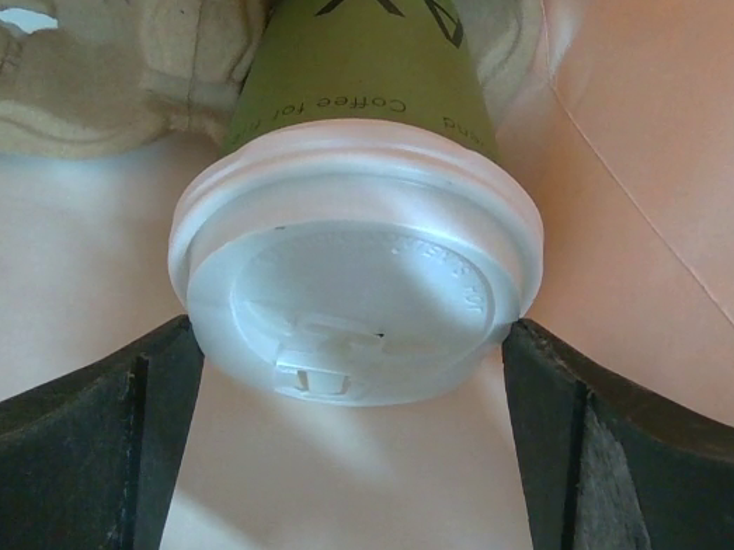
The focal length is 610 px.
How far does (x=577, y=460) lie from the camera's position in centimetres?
9.5

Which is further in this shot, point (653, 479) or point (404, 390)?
point (404, 390)

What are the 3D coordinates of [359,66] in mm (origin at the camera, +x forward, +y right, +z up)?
(147, -2, 51)

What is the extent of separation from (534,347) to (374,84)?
7.0 centimetres

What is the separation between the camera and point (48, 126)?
0.647ft

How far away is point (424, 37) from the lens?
0.541 feet

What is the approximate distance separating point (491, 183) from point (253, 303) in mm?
56

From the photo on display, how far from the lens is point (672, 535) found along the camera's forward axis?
0.07m

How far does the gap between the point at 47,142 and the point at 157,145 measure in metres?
0.04

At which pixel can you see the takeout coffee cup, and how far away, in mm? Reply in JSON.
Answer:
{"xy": [362, 56], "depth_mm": 151}

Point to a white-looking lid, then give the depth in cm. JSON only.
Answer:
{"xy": [348, 268], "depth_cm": 12.4}

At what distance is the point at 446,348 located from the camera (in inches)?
5.49

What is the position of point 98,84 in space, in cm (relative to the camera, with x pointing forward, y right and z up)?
(19.8, -8.7, 6.2)

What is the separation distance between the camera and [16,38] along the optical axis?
19.2cm

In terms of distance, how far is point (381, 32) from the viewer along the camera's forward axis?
160 millimetres

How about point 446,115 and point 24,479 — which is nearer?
point 24,479

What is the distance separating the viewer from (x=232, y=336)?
136 mm

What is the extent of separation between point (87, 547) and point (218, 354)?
0.06m

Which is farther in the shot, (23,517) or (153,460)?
(153,460)
